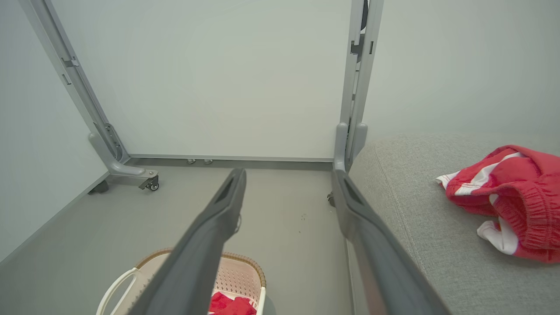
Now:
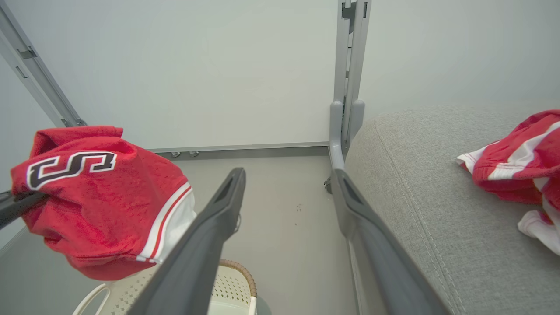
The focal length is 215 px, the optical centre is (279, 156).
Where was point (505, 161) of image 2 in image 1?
[469, 181]
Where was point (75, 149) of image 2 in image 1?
moved
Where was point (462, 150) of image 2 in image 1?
[442, 172]
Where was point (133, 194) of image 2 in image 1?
moved
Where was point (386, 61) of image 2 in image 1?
[388, 91]
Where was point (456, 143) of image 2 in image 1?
[438, 167]
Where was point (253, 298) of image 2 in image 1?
[263, 288]
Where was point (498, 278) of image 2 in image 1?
[458, 268]
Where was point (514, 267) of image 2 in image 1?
[471, 261]
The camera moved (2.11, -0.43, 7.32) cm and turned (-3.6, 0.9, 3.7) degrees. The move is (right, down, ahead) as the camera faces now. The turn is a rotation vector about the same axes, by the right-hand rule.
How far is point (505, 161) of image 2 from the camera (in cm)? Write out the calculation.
Match in image 1: (469, 181)
Lens distortion: too large to triangulate
Depth ≈ 19.7 cm
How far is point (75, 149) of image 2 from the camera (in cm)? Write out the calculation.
Match in image 1: it moved, so can't triangulate
Depth ≈ 18.9 cm
